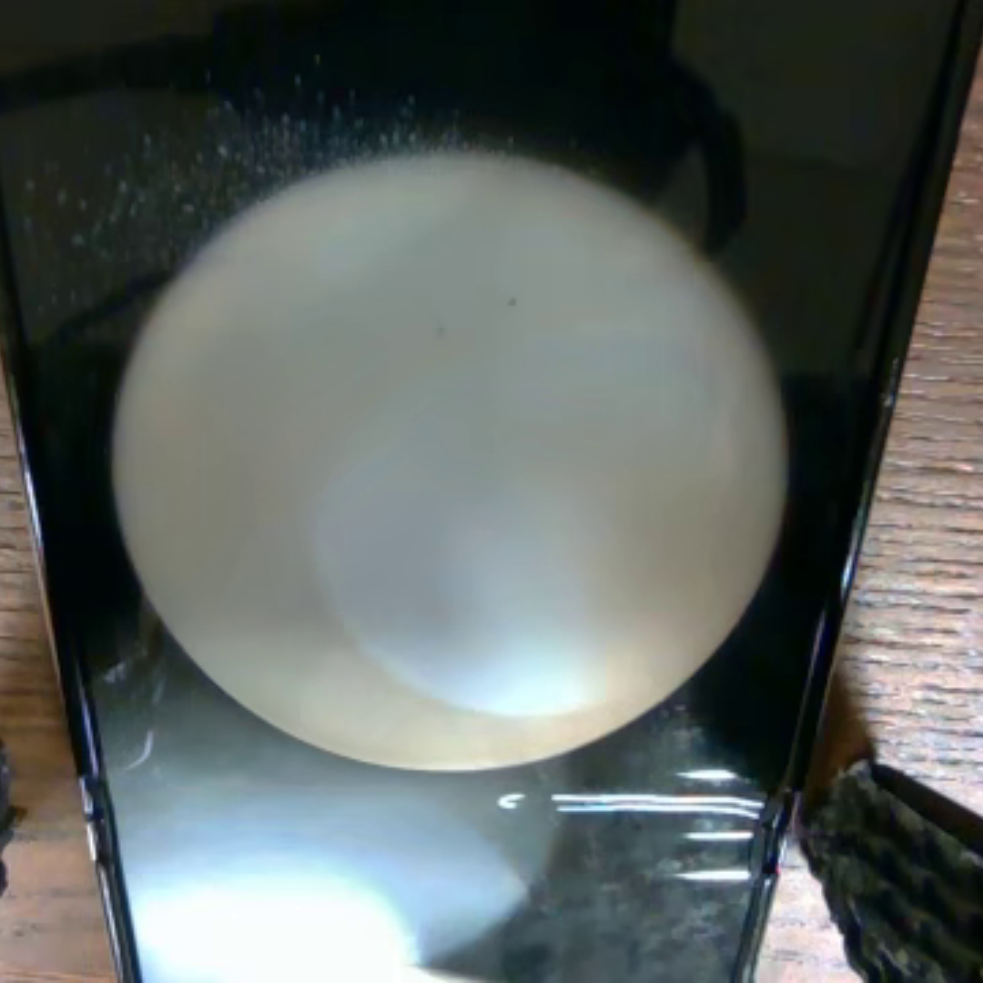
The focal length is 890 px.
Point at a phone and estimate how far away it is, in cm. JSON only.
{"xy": [301, 864], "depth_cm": 9.9}
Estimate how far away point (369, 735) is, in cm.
8.5
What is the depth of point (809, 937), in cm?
10.6
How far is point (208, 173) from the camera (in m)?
0.07
